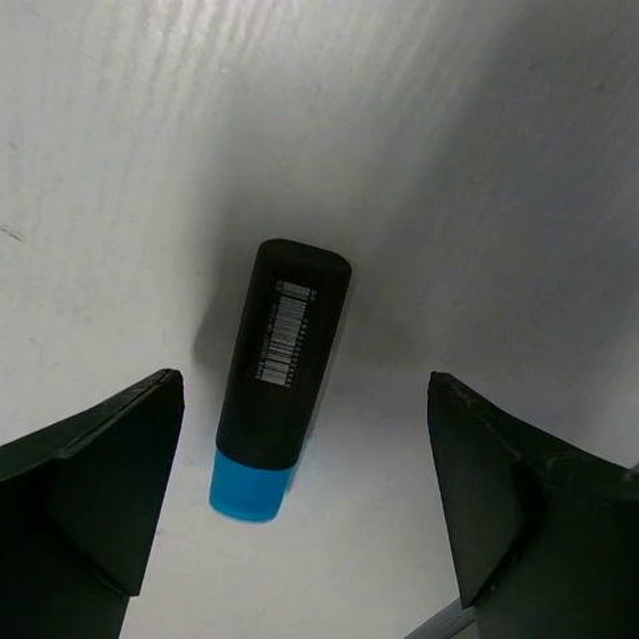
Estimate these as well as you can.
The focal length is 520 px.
How wide does the blue-capped black highlighter at <300, 282> measure? Tell me briefly. Around 2.6 cm, I'd say.
What is the depth value of the blue-capped black highlighter at <300, 282>? Tell me briefly. I'd estimate 13.0 cm.
